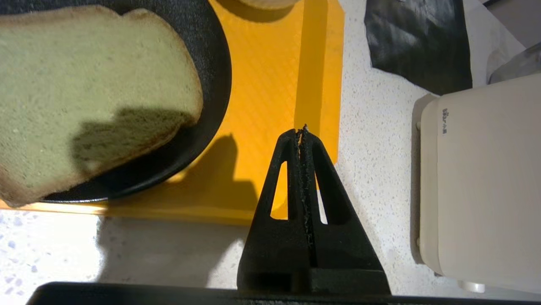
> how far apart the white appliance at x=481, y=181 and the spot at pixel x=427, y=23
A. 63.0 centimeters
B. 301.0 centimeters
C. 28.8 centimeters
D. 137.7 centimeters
C
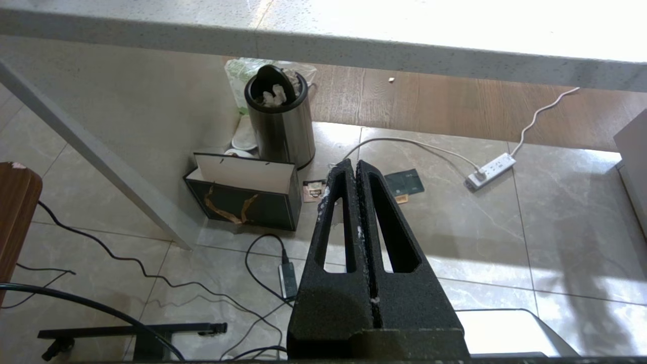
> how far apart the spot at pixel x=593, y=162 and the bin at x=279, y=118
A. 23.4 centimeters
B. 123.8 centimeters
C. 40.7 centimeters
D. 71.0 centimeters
B
